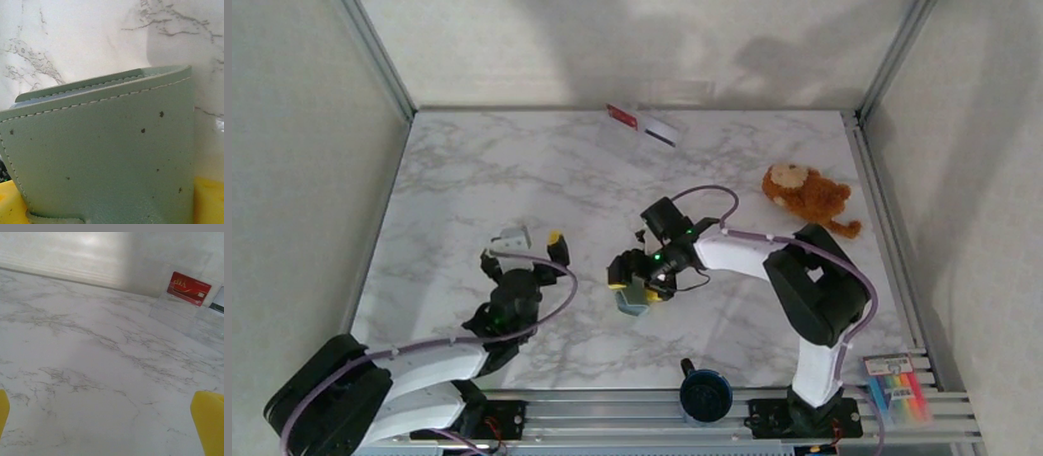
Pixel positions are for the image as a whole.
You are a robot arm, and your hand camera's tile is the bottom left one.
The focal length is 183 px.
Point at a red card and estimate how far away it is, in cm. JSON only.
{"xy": [189, 289], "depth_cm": 40.7}
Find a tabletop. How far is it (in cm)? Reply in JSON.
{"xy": [66, 349], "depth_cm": 31.1}
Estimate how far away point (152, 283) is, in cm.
52.3
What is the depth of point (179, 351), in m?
0.35
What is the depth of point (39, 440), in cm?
19.7
